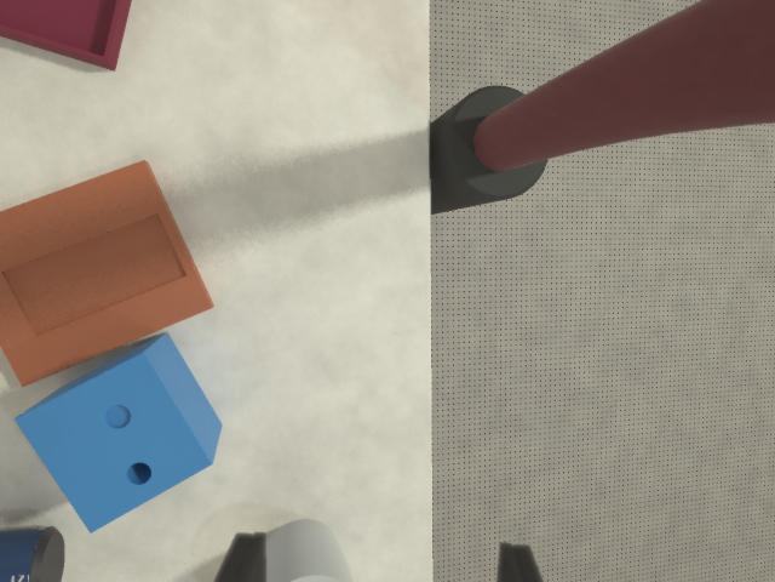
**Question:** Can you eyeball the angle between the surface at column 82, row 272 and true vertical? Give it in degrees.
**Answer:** 90°.

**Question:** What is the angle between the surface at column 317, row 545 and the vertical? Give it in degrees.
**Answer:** 3°.

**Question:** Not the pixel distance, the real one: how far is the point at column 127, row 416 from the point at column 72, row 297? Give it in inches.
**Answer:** 4 inches.

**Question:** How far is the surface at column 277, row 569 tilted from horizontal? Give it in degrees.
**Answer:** 89°.

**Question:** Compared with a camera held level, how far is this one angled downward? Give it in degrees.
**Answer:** 76°.

